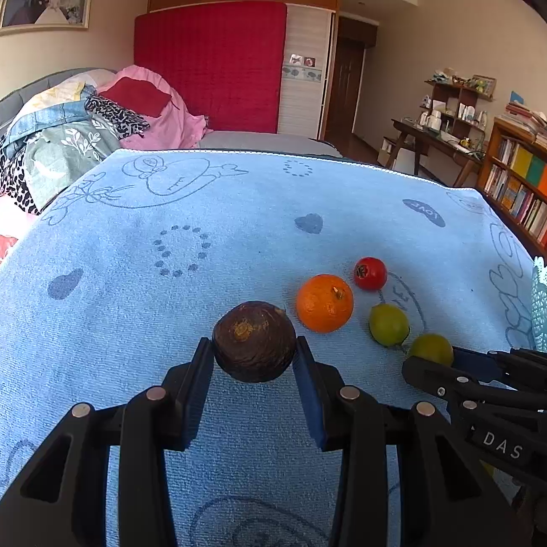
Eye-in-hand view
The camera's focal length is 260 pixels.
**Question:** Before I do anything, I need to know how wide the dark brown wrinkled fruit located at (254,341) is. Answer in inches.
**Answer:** 1.5 inches

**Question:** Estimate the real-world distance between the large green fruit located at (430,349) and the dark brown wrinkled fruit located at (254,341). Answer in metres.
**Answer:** 0.116 metres

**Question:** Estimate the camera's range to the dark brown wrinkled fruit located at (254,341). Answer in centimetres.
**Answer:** 11.1 centimetres

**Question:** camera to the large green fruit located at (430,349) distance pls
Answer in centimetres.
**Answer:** 13.3 centimetres

